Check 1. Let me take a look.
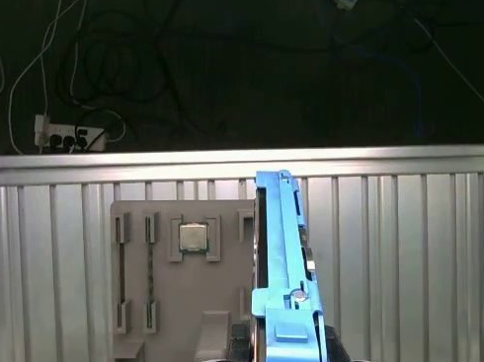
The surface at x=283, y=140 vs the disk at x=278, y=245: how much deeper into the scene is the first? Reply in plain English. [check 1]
The surface at x=283, y=140 sits 1.17 meters further back.
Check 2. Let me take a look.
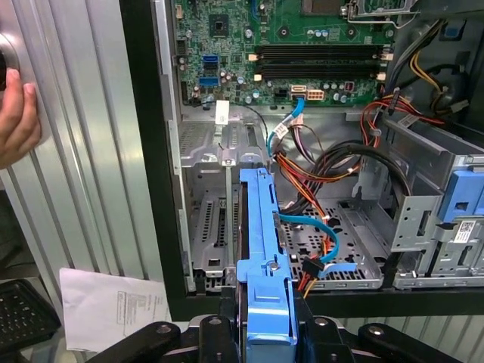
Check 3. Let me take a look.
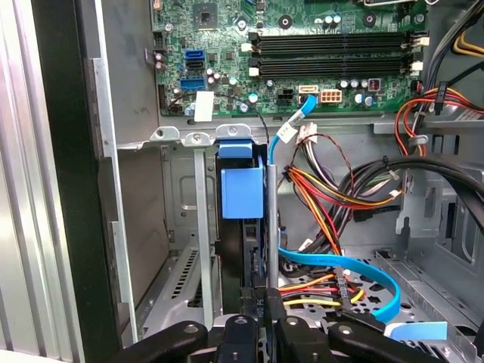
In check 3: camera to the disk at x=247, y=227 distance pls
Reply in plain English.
Estimated at 0.16 meters.
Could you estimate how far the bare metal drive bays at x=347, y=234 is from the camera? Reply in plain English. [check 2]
The camera is 0.38 meters from the bare metal drive bays at x=347, y=234.
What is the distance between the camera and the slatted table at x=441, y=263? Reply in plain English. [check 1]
It's roughly 0.50 meters from the lens.
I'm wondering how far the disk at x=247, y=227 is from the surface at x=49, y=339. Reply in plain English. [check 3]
The distance is about 0.35 meters.
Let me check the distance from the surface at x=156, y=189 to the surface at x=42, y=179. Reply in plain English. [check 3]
Straight line: 0.14 meters.
